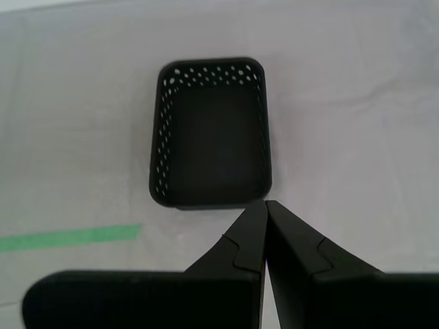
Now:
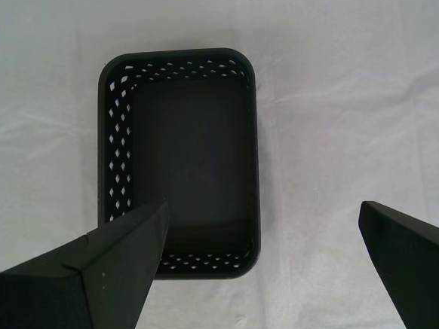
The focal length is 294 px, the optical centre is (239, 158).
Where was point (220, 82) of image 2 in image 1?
[238, 87]
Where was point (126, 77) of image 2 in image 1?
[173, 79]
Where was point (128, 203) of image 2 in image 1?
[167, 169]
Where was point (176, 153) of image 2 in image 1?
[204, 135]
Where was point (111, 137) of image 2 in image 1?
[162, 114]
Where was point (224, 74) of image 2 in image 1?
[241, 82]
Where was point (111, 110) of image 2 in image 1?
[163, 97]
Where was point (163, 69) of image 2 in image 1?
[199, 75]
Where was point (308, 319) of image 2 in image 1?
hidden
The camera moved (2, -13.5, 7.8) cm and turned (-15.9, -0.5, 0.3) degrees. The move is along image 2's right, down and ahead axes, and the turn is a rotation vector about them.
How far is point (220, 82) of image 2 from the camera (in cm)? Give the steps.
In image 1: (238, 87)
Lens distortion: small
Without the rotation = (238, 87) rotated by (15.9, 0.5, -0.3) degrees = (240, -8)
Disparity in y = -8 - 82 = -90 px
Pixels from centre = -8 - 158 = -166 px
Depth = (focal length · move down - pixels from centre · move ahead) / disparity = (294 · (-13.5) - (-166) · 7.8) / (-90) = (-3969 - (-1294.8)) / (-90) = -2674.2 / (-90) = 29.7 cm
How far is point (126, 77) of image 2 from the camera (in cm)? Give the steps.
In image 1: (173, 79)
Lens distortion: small
Without the rotation = (173, 79) rotated by (15.9, 0.5, -0.3) degrees = (167, -18)
Disparity in y = -18 - 77 = -95 px
Pixels from centre = -18 - 158 = -176 px
Depth = (focal length · move down - pixels from centre · move ahead) / disparity = (294 · (-13.5) - (-176) · 7.8) / (-95) = (-3969 - (-1372.8)) / (-95) = -2596.2 / (-95) = 27.3 cm
